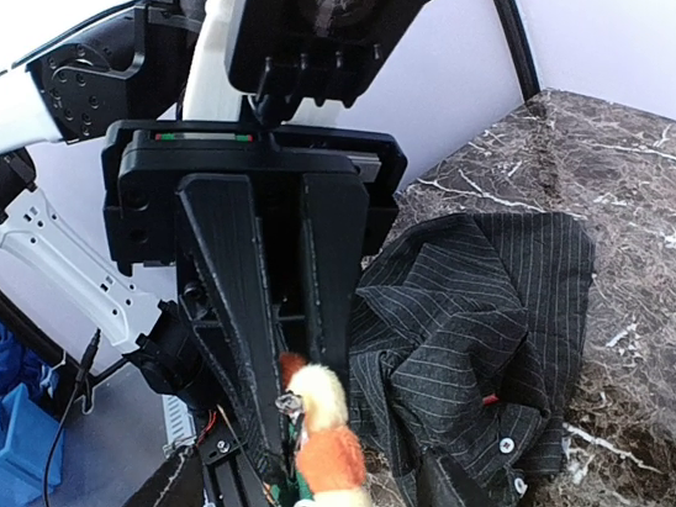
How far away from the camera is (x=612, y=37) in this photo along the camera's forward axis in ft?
1.712

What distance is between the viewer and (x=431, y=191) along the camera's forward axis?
0.640m

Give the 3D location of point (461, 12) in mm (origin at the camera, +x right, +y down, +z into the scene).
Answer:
(225, -423, 645)

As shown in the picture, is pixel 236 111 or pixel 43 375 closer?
pixel 236 111

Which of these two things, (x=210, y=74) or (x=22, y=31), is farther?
(x=22, y=31)

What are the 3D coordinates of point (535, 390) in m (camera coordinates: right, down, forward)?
(0.161, 0.109, 0.304)

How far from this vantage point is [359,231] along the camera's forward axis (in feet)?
0.385

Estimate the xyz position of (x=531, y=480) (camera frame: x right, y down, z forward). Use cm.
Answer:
(15.9, 18.3, 28.6)

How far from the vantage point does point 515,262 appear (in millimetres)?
435

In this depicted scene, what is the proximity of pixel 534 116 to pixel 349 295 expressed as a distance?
70.2 centimetres

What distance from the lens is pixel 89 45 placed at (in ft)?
0.557

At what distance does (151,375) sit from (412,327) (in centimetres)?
27.4

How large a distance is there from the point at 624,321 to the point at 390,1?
398 mm

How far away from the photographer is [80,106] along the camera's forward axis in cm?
18.9

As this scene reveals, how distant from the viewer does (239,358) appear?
0.316 feet

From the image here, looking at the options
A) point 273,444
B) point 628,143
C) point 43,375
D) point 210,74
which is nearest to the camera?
point 273,444

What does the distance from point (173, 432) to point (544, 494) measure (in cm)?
43.8

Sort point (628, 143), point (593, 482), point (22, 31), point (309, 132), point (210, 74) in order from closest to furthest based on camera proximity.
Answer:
point (210, 74) < point (309, 132) < point (593, 482) < point (22, 31) < point (628, 143)

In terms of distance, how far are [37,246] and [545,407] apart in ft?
1.530

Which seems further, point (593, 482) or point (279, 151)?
point (593, 482)

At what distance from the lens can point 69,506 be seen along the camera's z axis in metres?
0.449

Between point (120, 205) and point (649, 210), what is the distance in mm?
534

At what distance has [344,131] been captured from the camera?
14.2cm
